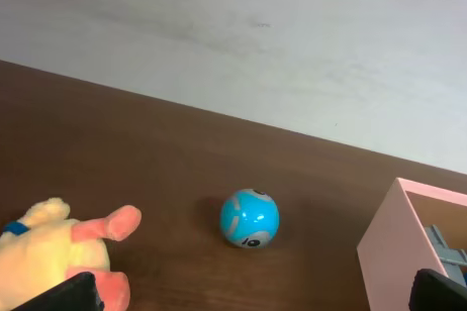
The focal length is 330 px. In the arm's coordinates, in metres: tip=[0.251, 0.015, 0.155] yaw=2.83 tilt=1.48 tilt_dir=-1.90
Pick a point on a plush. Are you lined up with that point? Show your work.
Plush: at (30, 262)
Going straight down, the gripper lands: below the picture
Error right in the picture ~ -0.121 m
Error up in the picture ~ 0.081 m
Picture right, in the arm's axes = (cos(yaw), sin(yaw)) = (cos(2.83), sin(2.83)) = (-0.952, 0.307)
Picture up, in the arm's axes = (-sin(yaw), cos(yaw)) = (-0.307, -0.952)
Move = error right * picture right + error up * picture up = -0.121 * (-0.952, 0.307) + 0.081 * (-0.307, -0.952) = (0.090, -0.114) m
New position = tip + move = (0.251, 0.015) + (0.090, -0.114) = (0.341, -0.099) m
Distance to move = sqrt(0.090**2 + (-0.114)**2) = 0.145 m
Lined up (within 0.02 m)? 0.145 >= 0.02, so no
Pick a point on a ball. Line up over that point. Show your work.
Ball: at (250, 217)
Going straight down, the gripper lands: below the picture
Error right in the picture ~ 0.020 m
Error up in the picture ~ 0.179 m
Picture right, in the arm's axes = (cos(yaw), sin(yaw)) = (cos(2.83), sin(2.83)) = (-0.952, 0.307)
Picture up, in the arm's axes = (-sin(yaw), cos(yaw)) = (-0.307, -0.952)
Move = error right * picture right + error up * picture up = 0.020 * (-0.952, 0.307) + 0.179 * (-0.307, -0.952) = (-0.074, -0.164) m
New position = tip + move = (0.251, 0.015) + (-0.074, -0.164) = (0.177, -0.149) m
Distance to move = sqrt((-0.074)**2 + (-0.164)**2) = 0.180 m
Already lined up (within 0.02 m)? 0.180 >= 0.02, so no
